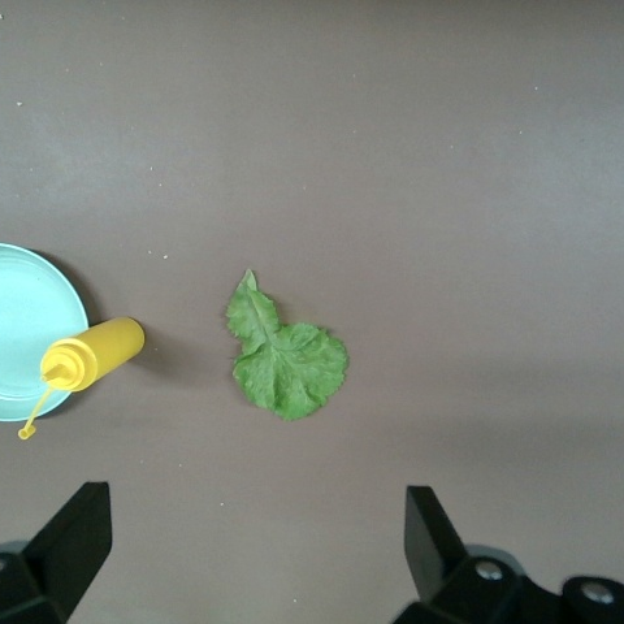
How big is the sideways gap from the hand to the yellow squeeze bottle, and which way?
Options: left by 0.160 m | right by 0.160 m
-> left by 0.160 m
please estimate depth for the green lettuce leaf
Options: 0.553 m | 0.890 m | 0.213 m | 0.344 m
-> 0.553 m
Does the hand's line of travel pass the green lettuce leaf at a distance of 0.02 m or less?
Options: No | Yes
-> No
How far in front of the tool tip does the yellow squeeze bottle sit along the gripper's pointing direction, ignoring sideways offset?
Options: 0.102 m | 0.169 m | 0.278 m | 0.457 m
-> 0.278 m
